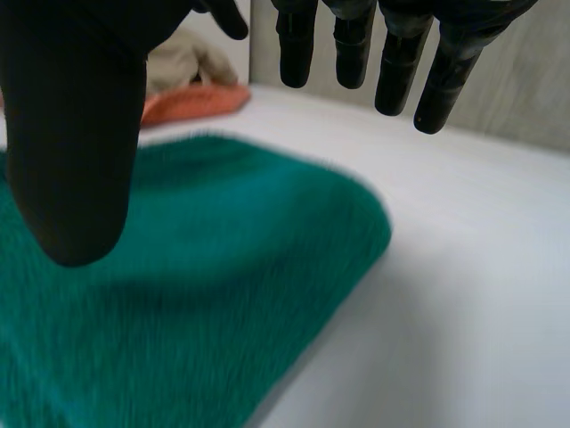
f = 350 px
What's the camera depth reading for the orange cloth at <191, 102> in cm? Return JSON.
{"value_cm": 50.0}
What's the camera depth reading for point <506, 252> in cm? Return JSON.
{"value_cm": 24.7}
What's the camera depth reading for point <451, 251> in cm? Return JSON.
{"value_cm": 24.4}
What's the camera depth reading for point <567, 201> in cm? Return JSON.
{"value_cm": 33.7}
What's the camera depth reading for point <405, 370> in cm? Return JSON.
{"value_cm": 15.7}
What's the camera depth reading for point <533, 126> in cm? Return JSON.
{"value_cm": 53.7}
